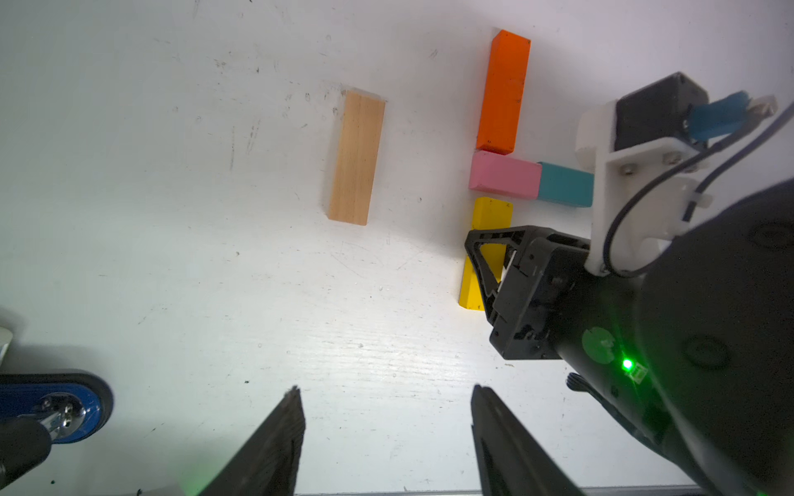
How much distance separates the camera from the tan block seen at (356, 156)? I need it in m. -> The camera is 0.207 m from the tan block seen at (356, 156).
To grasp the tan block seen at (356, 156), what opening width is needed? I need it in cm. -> My estimate is 2.8 cm.
